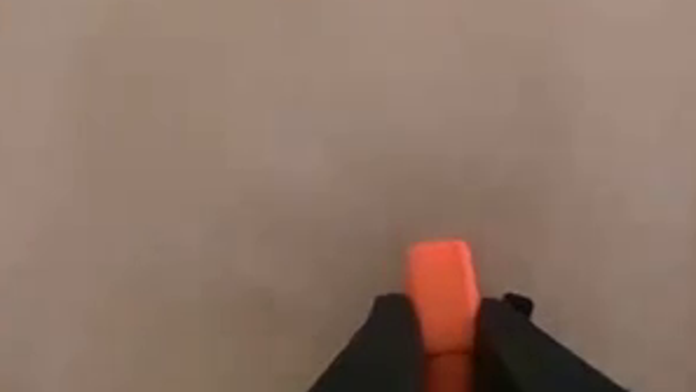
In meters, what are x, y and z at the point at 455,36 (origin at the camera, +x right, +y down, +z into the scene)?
(0.015, -0.023, 0.107)

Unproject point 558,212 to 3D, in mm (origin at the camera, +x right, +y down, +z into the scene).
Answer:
(30, 2, 105)

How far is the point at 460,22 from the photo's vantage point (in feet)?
0.35

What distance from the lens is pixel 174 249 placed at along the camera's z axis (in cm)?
10.9

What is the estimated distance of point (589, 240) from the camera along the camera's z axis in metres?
0.10

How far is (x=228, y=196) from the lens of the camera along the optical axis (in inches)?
4.29

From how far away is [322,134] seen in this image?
0.11 metres

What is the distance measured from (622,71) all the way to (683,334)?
0.123 ft

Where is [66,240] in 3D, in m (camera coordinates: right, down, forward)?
(-0.040, 0.006, 0.110)

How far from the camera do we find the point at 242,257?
0.11 meters

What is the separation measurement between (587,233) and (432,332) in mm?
27

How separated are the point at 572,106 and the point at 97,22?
69 mm

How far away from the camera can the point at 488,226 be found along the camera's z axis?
106mm

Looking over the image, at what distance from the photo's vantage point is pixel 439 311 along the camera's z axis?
9.8 cm

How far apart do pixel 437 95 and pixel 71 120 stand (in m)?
0.05

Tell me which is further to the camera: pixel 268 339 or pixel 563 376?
pixel 268 339

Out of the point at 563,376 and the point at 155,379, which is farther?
the point at 155,379

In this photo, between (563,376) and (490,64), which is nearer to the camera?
(563,376)

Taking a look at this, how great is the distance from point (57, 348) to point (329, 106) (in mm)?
52

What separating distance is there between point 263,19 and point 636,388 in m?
0.07

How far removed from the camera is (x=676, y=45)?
4.13 inches
